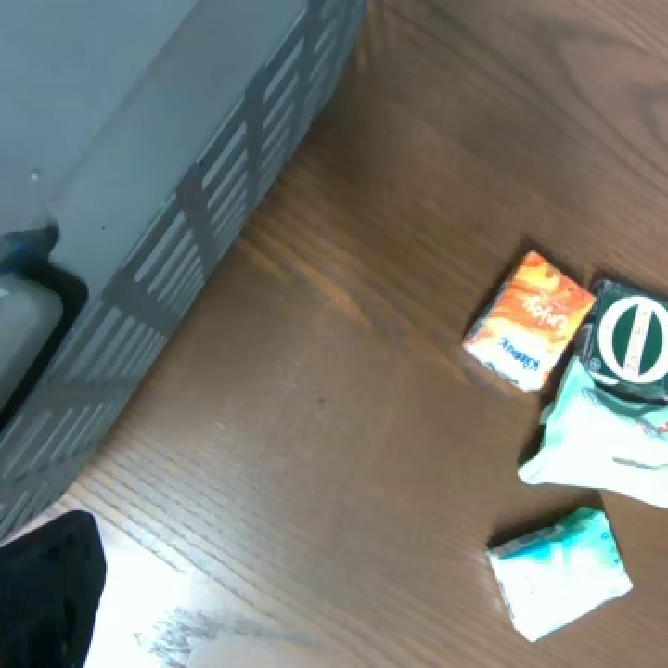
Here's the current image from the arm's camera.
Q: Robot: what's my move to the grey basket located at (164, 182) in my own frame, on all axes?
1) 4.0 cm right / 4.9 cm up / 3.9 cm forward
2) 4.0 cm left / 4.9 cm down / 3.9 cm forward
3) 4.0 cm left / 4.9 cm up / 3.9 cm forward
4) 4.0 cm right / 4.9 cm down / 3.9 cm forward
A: 3
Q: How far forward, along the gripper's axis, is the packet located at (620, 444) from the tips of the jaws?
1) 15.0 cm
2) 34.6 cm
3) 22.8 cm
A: 3
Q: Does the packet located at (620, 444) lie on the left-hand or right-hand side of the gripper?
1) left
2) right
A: 2
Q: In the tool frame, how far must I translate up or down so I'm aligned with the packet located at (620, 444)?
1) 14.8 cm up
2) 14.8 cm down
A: 2
